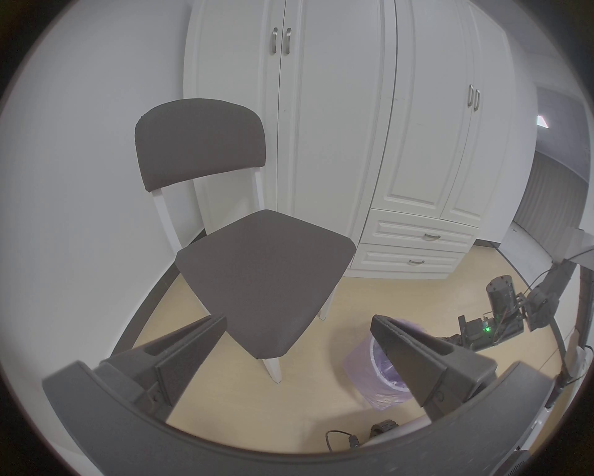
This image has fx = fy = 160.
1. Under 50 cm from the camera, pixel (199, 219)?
No.
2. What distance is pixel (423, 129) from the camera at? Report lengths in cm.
43.5 cm.
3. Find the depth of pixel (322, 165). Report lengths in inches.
22.5 in.
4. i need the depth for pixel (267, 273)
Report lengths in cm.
33.1 cm.
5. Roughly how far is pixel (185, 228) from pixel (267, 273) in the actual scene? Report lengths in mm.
842 mm.
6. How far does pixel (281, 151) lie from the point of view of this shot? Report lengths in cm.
55.4 cm.
